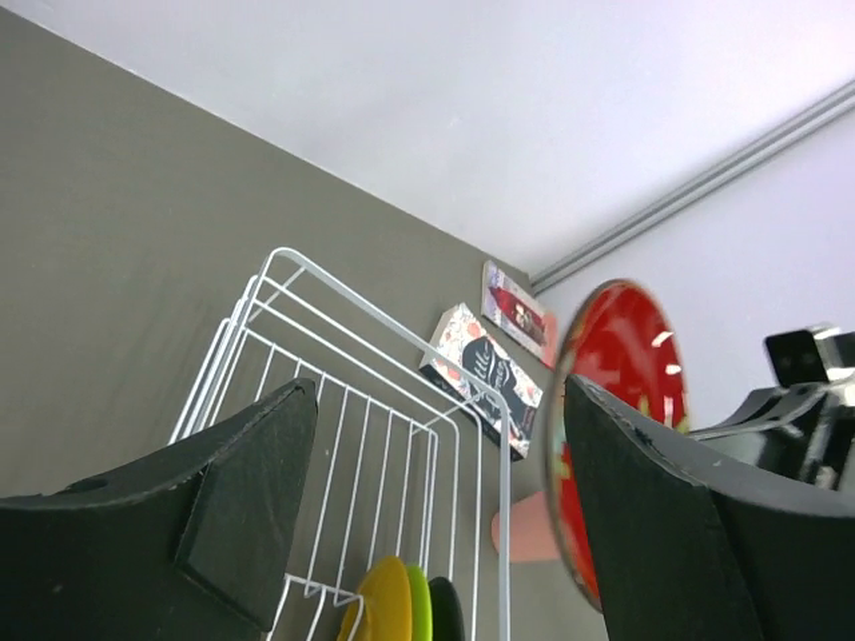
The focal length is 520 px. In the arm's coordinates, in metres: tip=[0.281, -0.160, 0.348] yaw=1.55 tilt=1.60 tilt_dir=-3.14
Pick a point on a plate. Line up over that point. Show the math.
Plate: pixel (620, 342)
Where the gripper would land: (73, 601)
Gap right in the picture ≈ 0.132 m
Gap up in the picture ≈ 0.092 m
Picture right, in the arm's axes = (cos(yaw), sin(yaw)) = (cos(1.55), sin(1.55)) = (0.021, 1.000)
Picture up, in the arm's axes = (-sin(yaw), cos(yaw)) = (-1.000, 0.021)
Move = gap right * picture right + gap up * picture up = 0.132 * (0.021, 1.000) + 0.092 * (-1.000, 0.021) = (-0.089, 0.134) m
Goal = tip + move = (0.281, -0.160) + (-0.089, 0.134) = (0.192, -0.026) m
Distance to move = sqrt((-0.089)^2 + 0.134^2) = 0.161 m
Lined up to begin with (within 0.02 m)? 0.161 >= 0.02, so no
